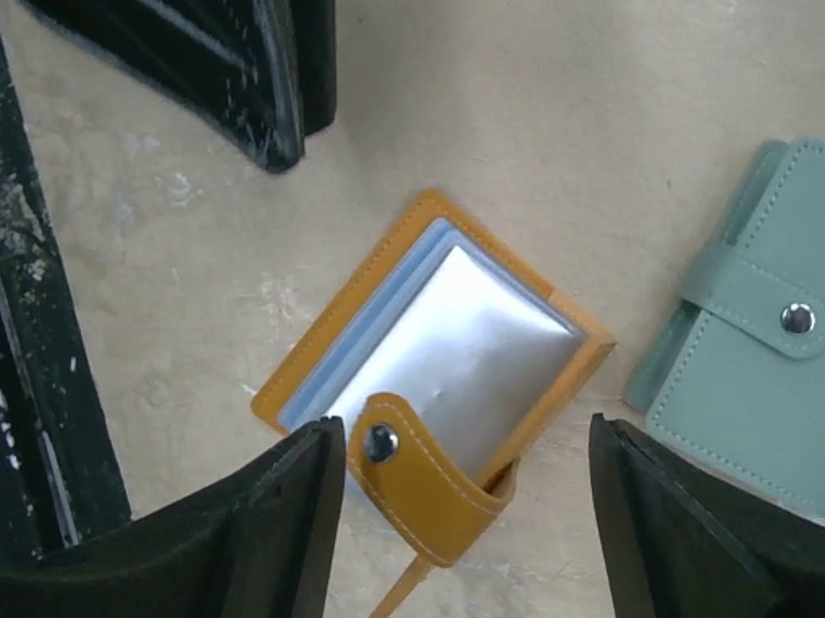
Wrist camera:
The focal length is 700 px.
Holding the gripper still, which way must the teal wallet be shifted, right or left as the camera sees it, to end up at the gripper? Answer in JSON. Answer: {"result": "left"}
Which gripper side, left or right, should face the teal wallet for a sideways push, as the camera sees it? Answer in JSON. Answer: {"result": "right"}
